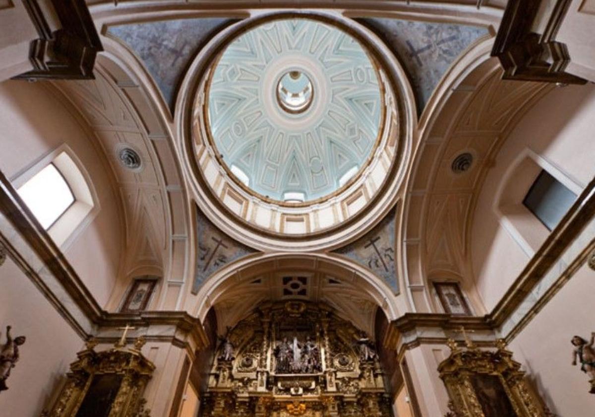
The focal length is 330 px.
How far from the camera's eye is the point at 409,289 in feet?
32.7

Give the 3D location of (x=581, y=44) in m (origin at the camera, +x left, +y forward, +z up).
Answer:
(-3.12, 3.62, 1.79)

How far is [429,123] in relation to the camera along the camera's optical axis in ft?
29.0

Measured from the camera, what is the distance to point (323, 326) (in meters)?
13.4

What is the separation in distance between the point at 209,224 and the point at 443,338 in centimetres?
775

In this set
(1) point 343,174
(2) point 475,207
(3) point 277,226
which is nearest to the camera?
(2) point 475,207

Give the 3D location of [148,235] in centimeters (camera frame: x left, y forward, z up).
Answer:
(475, 1049, -85)

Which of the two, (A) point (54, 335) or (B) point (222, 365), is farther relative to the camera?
(B) point (222, 365)

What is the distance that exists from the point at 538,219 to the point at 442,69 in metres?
4.55

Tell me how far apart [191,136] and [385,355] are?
10.0 m

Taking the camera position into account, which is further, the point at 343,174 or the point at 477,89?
the point at 343,174

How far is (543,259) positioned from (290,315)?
30.2ft

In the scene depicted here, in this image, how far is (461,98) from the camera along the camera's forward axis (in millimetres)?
8203

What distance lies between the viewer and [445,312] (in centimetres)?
950

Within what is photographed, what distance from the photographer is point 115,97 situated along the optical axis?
316 inches

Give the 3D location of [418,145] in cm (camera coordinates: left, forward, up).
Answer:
(-341, 930, 179)

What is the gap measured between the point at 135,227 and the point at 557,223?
11.5 metres

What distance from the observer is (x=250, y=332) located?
13273 millimetres

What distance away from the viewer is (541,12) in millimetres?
3887

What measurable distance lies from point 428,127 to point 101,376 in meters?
10.1

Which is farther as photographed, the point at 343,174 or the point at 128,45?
the point at 343,174

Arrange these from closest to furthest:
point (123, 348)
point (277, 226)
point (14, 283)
point (14, 283) < point (123, 348) < point (277, 226)

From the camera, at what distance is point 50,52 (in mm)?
3855
